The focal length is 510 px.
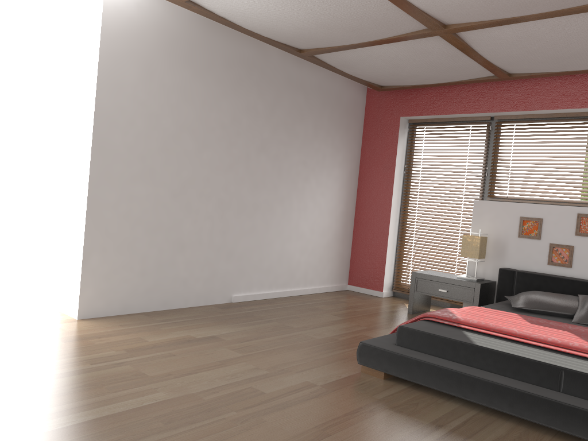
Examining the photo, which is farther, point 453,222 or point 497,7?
point 453,222

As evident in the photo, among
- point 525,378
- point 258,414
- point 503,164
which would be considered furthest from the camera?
point 503,164

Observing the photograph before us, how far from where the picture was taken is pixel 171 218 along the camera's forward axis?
167 inches

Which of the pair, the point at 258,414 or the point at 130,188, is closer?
the point at 258,414

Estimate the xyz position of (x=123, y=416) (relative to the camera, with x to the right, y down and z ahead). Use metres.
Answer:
(-0.74, 0.85, 2.21)

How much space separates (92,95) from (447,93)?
11.9ft

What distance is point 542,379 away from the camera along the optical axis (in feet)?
8.41

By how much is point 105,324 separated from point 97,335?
0.96ft

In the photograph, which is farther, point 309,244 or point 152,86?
point 309,244

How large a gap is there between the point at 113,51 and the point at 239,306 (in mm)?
2383

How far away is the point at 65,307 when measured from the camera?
384 cm

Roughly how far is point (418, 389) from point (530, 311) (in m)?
1.60

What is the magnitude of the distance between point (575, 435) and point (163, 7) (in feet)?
12.8

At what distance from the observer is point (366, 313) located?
493 centimetres

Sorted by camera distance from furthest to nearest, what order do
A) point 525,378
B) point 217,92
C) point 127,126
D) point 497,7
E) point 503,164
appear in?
point 503,164 > point 217,92 > point 127,126 > point 497,7 > point 525,378

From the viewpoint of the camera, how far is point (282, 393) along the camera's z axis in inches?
104

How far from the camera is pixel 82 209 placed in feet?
12.2

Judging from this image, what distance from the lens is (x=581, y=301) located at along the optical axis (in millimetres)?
3945

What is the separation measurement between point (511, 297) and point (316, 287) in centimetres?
218

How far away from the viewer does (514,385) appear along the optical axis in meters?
2.55

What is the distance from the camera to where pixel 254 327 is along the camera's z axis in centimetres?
396

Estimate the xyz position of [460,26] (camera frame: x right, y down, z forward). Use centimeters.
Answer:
(120, -139, 365)

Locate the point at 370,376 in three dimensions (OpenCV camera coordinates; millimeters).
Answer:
(455, 935, 3044)
